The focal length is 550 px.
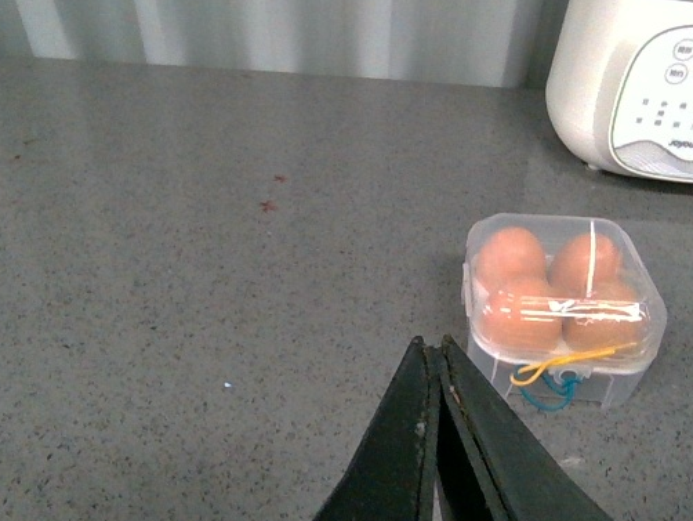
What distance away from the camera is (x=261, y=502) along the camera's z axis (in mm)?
255

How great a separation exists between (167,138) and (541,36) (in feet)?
1.548

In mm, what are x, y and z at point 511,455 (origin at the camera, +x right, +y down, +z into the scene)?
(21, 24, 69)

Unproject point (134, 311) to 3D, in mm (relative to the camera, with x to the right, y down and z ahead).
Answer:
(-134, 32, 356)

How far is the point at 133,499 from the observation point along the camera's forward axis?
0.256 m

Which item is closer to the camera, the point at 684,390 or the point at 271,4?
the point at 684,390

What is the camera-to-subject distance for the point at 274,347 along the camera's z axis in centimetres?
33.2

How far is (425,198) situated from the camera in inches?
18.92

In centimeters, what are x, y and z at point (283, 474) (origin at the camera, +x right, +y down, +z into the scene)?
(-3.0, 10.1, 26.6)

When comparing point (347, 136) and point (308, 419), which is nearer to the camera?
point (308, 419)

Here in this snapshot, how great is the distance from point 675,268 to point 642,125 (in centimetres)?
13.3

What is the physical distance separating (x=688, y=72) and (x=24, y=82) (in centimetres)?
72.8

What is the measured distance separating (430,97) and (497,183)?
231 millimetres

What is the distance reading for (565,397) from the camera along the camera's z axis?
296mm

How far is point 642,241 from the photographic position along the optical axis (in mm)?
437

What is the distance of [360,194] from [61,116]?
0.356m

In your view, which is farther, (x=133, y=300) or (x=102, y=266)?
(x=102, y=266)

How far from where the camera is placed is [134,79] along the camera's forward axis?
709mm

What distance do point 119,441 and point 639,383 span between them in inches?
11.29

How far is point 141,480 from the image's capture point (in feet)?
0.865

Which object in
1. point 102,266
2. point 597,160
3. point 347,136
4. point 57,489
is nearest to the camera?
point 57,489

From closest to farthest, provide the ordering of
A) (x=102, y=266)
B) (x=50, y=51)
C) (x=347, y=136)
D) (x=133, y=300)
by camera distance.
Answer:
1. (x=133, y=300)
2. (x=102, y=266)
3. (x=347, y=136)
4. (x=50, y=51)

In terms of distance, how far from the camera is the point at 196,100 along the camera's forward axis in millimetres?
659
